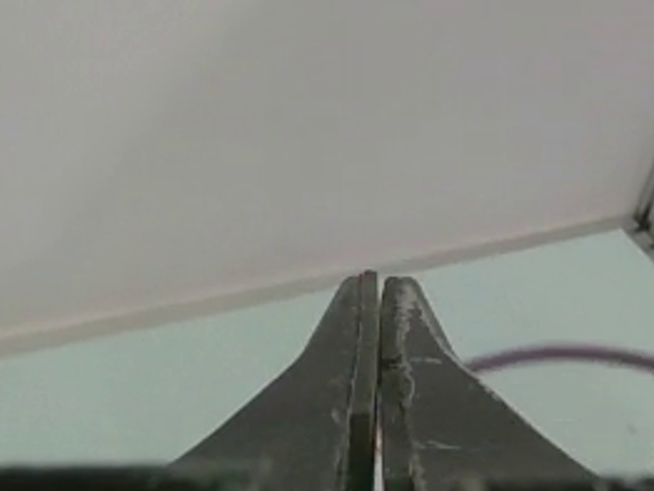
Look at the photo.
1. Pixel (360, 402) is it farther from camera than pixel (265, 110)? (Y/N)
N
2. what depth is pixel (285, 183) at
about 856mm
3. Is pixel (81, 320) out past 400mm from the camera? (Y/N)
Y
4. What depth does the camera see pixel (315, 41) at?
about 770mm
5. Which one is more in the foreground, pixel (3, 18) or pixel (111, 153)?
pixel (3, 18)
6. distance from pixel (265, 110) to pixel (360, 402)?
about 713mm
